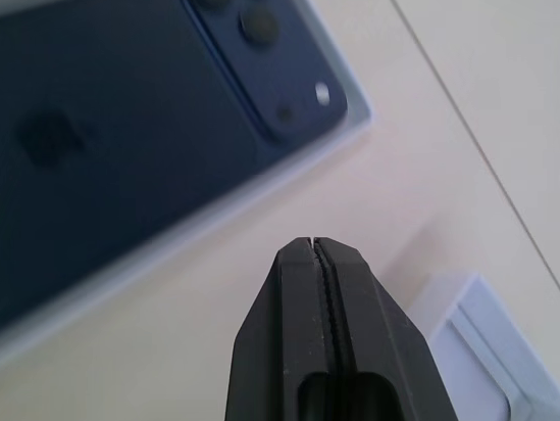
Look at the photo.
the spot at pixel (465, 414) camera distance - 19.6cm
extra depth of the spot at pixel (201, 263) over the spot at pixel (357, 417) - 8.8cm
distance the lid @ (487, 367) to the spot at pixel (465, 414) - 2.7cm
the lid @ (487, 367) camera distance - 20.6cm
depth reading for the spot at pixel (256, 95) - 16.1cm
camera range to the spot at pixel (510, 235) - 23.9cm
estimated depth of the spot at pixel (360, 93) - 19.4cm
